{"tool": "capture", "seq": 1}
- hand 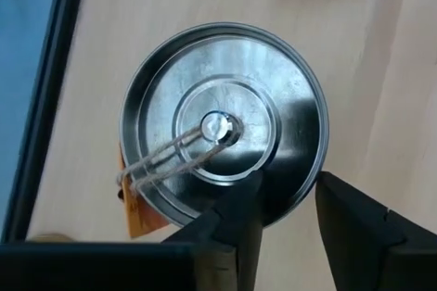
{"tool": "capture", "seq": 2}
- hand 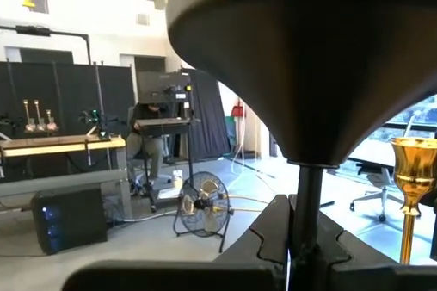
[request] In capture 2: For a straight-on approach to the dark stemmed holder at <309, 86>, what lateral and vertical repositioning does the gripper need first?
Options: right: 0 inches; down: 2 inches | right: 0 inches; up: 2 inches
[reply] right: 0 inches; up: 2 inches
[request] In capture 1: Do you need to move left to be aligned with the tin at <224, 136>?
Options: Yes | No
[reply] Yes
